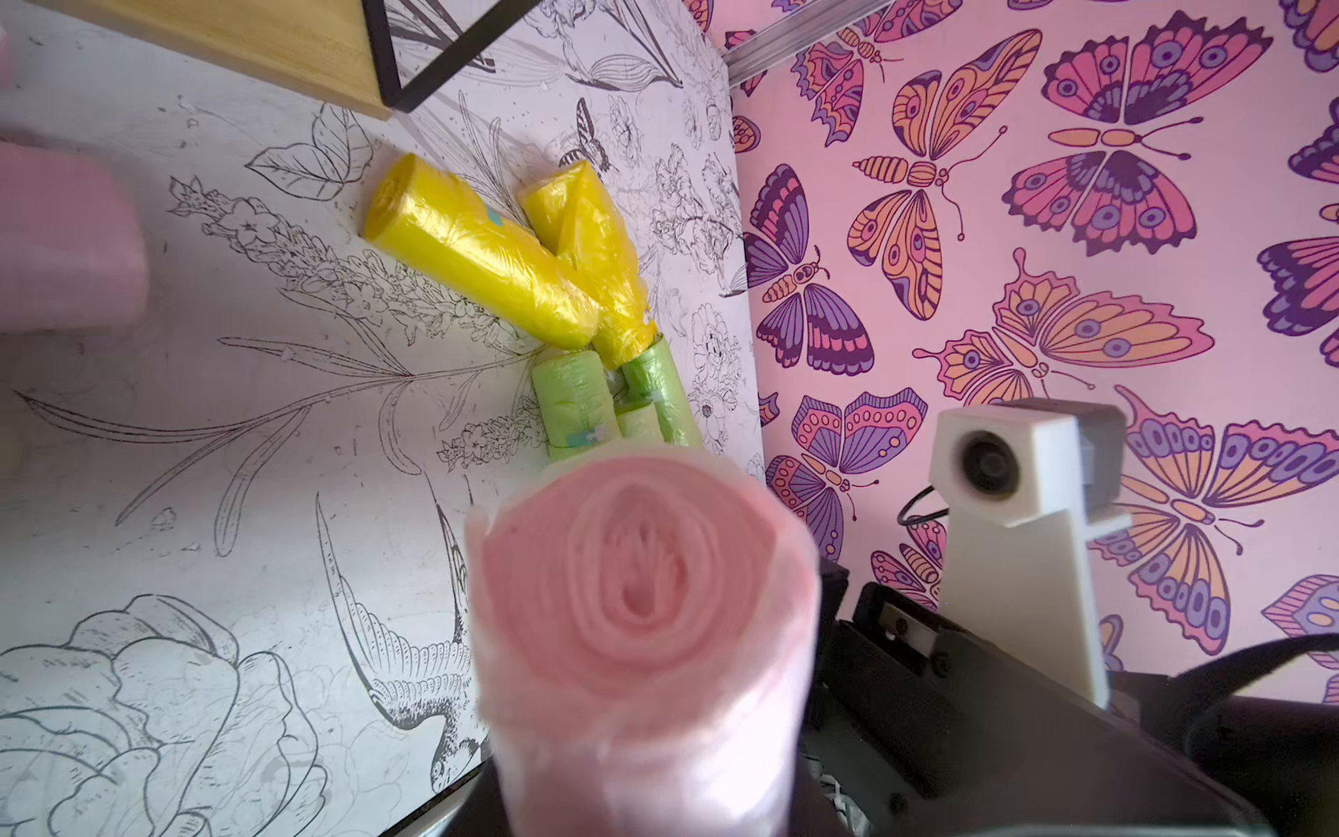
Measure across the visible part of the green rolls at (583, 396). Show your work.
Actual size ≈ 4.9 cm
Endpoints: (539, 407), (609, 390)
Apparent size = √((609 − 539)² + (407 − 390)²) = 72 px
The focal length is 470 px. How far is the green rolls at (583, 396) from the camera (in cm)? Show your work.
Distance from the camera = focal length × actual size / apparent size = 470 × 4.9 / 72 = 32.0 cm
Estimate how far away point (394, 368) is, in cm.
25.7
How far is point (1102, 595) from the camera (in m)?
0.530
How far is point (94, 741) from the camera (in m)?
0.159
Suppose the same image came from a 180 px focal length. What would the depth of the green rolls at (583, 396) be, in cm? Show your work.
Distance from the camera = focal length × actual size / apparent size = 180 × 4.9 / 72 = 12.3 cm
